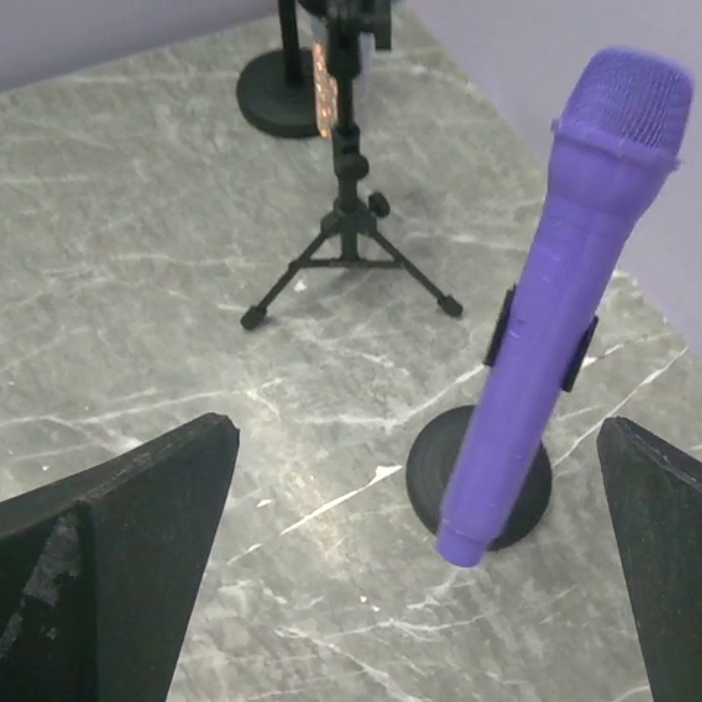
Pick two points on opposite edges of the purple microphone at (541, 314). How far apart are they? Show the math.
Actual size ≈ 22.3 cm
Endpoints: (447, 560), (641, 53)
Apparent size = sqrt((641 - 447)^2 + (560 - 53)^2) = 543 px
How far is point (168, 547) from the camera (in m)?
0.114
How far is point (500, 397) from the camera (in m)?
0.251
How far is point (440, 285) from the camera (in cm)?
56.2
